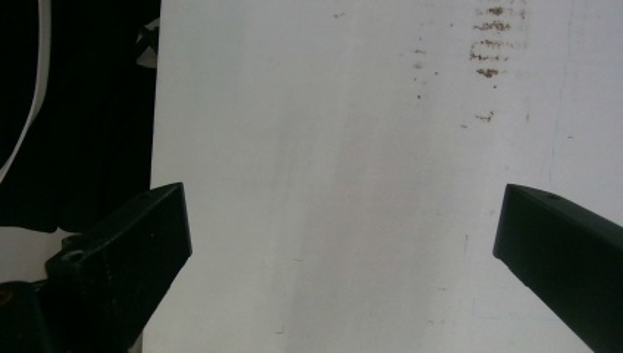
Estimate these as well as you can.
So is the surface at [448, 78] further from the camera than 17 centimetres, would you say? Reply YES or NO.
YES
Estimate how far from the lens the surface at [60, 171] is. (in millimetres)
About 298 millimetres
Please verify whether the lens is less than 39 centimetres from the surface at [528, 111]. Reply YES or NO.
YES
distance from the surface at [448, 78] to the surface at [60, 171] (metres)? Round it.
About 0.35 metres
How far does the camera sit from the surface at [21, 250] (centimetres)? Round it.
About 74 centimetres
